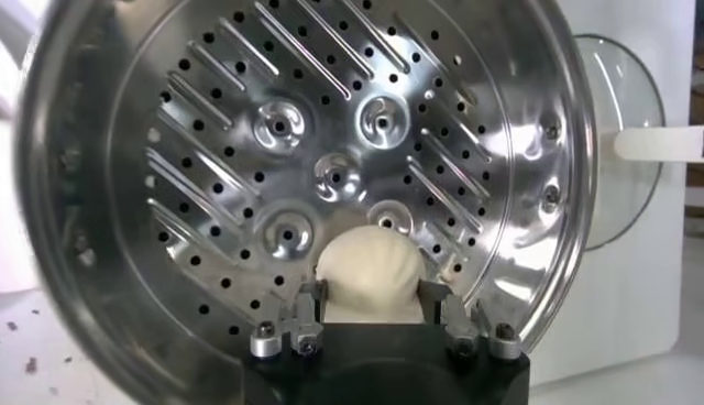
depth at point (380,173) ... 26.3 cm.
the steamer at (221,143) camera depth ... 24.2 cm.
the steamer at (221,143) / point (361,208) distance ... 10.4 cm.
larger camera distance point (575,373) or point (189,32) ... Point (575,373).
